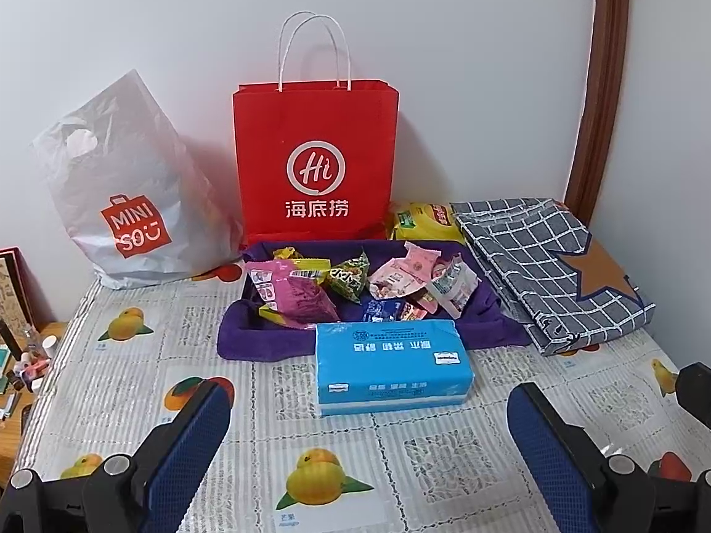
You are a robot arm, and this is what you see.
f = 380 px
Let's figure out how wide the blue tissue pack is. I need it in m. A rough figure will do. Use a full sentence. A gripper closing on the blue tissue pack needs an opening of about 0.09 meters.
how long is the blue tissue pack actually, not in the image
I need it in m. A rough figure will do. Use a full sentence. Measured along its longest side, the blue tissue pack is about 0.15 meters.
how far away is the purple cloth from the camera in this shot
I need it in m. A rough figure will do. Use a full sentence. The range from the camera to the purple cloth is 0.42 meters.
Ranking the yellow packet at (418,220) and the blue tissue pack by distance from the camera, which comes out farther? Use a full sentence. Of the yellow packet at (418,220) and the blue tissue pack, the one with the larger depth is the yellow packet.
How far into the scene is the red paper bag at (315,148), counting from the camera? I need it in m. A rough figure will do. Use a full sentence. The image puts the red paper bag at (315,148) at a depth of 0.51 meters.
